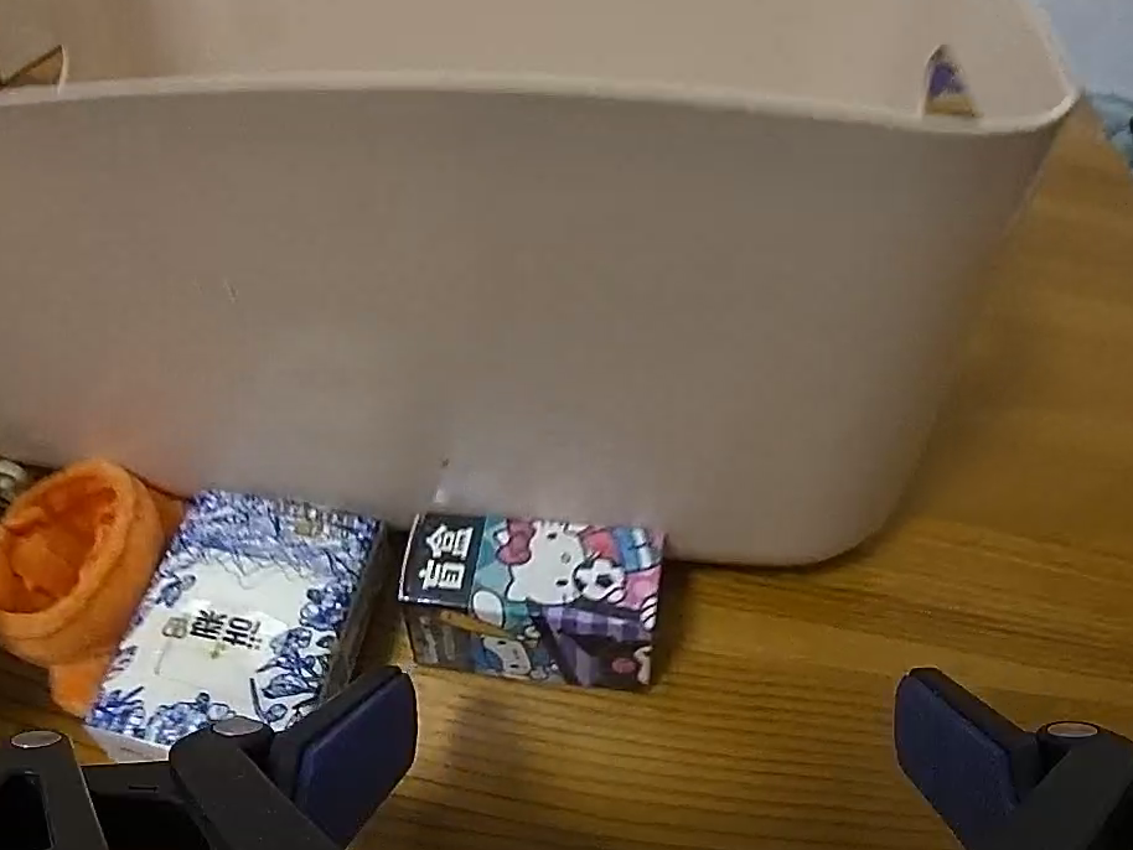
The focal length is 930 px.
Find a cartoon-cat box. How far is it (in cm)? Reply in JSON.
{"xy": [505, 596], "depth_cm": 17.7}
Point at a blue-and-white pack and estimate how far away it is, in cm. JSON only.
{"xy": [257, 602], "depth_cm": 17.1}
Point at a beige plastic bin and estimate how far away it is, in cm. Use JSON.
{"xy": [533, 188], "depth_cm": 12.8}
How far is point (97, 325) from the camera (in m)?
0.156
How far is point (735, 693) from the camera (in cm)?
19.2
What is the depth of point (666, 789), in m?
0.175
